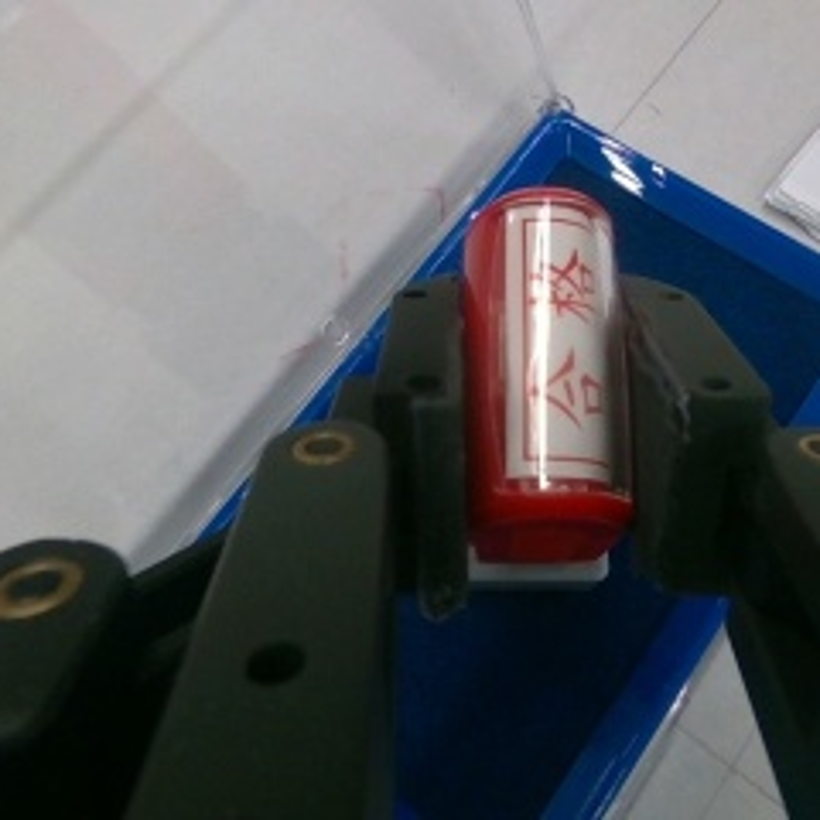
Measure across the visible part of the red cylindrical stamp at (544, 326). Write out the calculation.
Real span ≈ 5.5 cm
Edge pixels: (540, 189), (551, 568)
Span in pixels = √((551 − 540)² + (568 − 189)²) = 379 px
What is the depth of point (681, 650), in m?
0.122
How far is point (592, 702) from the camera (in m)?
0.121
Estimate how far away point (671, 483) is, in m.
0.085
